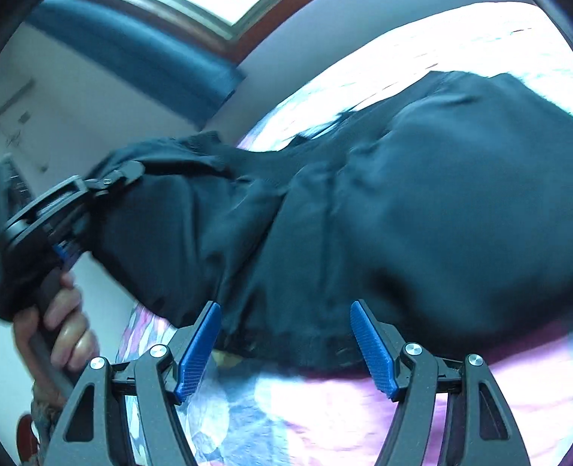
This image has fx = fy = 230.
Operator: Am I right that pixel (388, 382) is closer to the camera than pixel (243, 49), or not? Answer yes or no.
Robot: yes
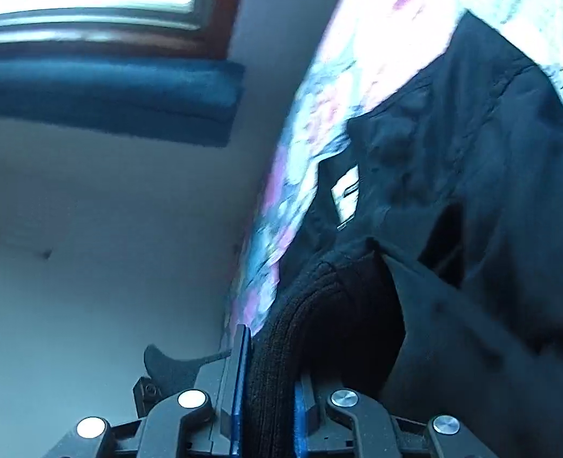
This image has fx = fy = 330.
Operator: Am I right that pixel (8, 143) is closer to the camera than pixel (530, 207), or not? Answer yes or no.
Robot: no
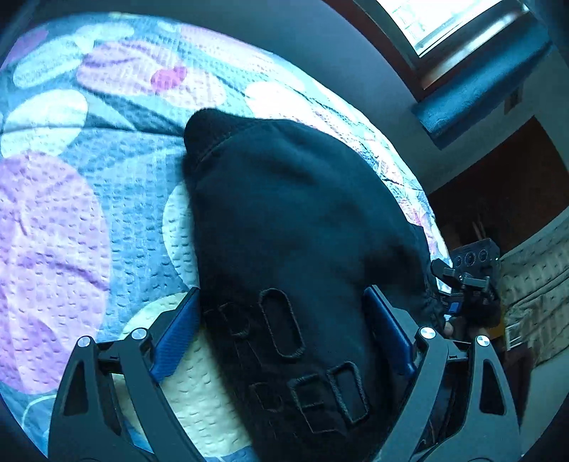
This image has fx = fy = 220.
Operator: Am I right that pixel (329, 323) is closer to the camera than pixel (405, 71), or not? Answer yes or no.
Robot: yes
